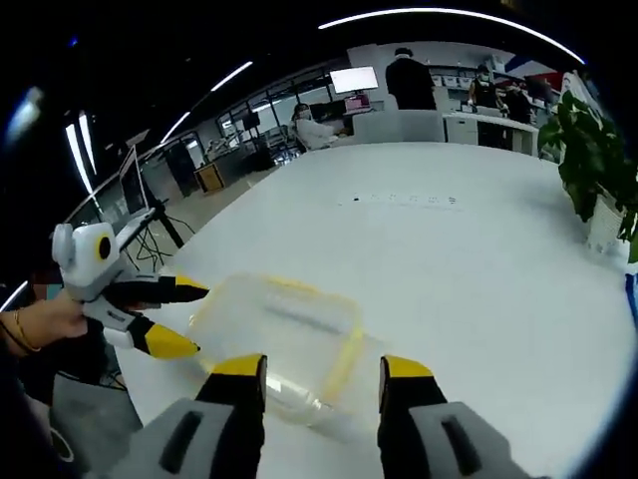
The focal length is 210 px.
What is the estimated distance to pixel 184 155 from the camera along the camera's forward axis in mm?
4630

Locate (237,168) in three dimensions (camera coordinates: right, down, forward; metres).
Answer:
(-1.936, -2.049, 4.335)

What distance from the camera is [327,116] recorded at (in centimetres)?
402.7

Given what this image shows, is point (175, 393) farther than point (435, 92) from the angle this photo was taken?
No

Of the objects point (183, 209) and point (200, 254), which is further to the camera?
point (183, 209)

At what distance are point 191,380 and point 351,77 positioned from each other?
3.099 m

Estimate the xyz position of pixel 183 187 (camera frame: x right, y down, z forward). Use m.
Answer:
(-3.957, -1.989, 4.911)

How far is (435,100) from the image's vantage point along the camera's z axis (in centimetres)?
148.7

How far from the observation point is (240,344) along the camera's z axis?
0.781 ft

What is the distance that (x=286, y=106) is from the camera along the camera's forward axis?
4.443 m

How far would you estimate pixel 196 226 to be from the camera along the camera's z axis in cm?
280.3

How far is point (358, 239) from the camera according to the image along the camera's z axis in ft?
1.107

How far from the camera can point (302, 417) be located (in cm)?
15.4

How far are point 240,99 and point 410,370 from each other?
656.4 centimetres

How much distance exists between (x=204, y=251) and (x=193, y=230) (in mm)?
2774

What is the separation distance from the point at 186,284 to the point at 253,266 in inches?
6.06

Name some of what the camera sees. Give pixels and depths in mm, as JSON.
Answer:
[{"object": "container", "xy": [279, 334], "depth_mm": 238}]

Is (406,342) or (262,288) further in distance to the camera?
(262,288)
